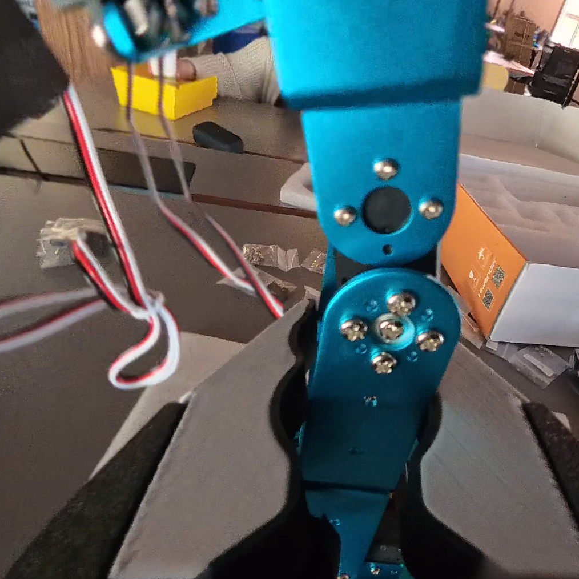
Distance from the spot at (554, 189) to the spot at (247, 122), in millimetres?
Just about 1324 mm.
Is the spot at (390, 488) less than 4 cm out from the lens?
no
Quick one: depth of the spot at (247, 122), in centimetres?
Around 176.4 cm.
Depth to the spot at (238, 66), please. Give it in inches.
Estimated at 75.8 in.
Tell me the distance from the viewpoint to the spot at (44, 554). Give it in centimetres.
The camera is 6.7 cm from the spot at (44, 554).
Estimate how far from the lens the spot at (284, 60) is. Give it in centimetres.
Somewhere near 6.7 cm.
